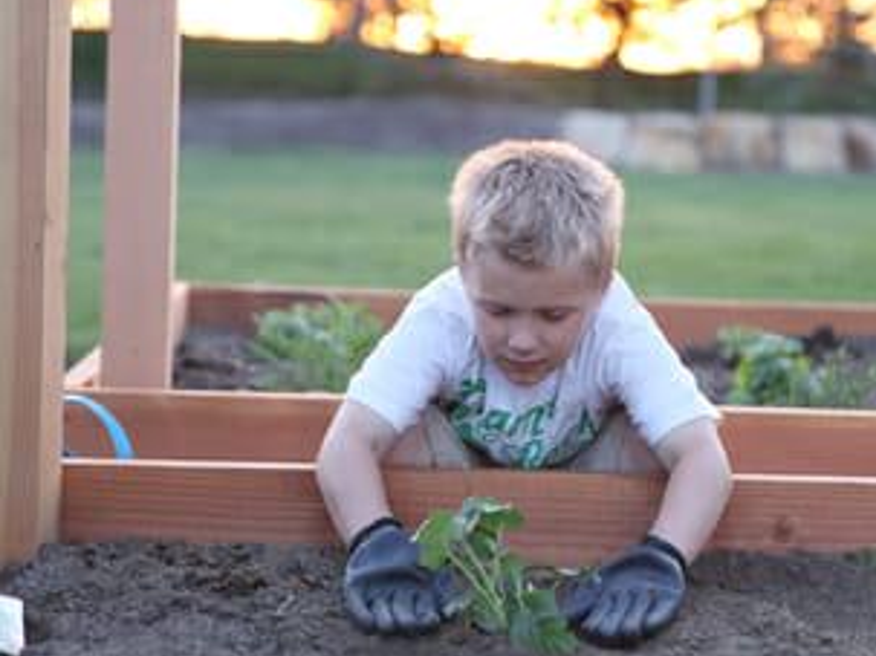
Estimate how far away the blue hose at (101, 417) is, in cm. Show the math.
Edge pixels: (69, 392), (132, 459)
Real size ≈ 18.9 cm
Size in pixels = √((132 - 69)² + (459 - 392)²) = 92 px
Focal length ≈ 1630 px
Depth = focal length · real size / size in pixels = 1630 · 18.9 / 92 = 334.9 cm
